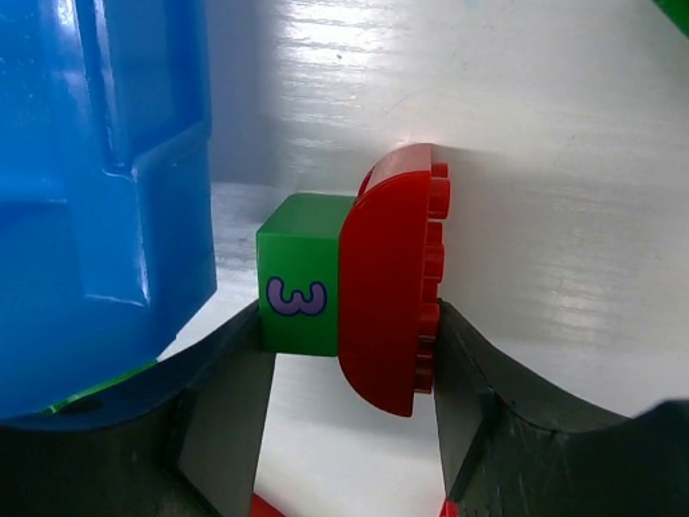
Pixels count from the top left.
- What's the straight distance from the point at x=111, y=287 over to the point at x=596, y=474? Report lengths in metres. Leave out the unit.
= 0.090
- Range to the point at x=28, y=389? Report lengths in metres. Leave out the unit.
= 0.092
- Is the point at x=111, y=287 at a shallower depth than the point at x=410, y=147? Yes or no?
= Yes
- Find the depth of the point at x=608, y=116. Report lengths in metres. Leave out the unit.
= 0.127
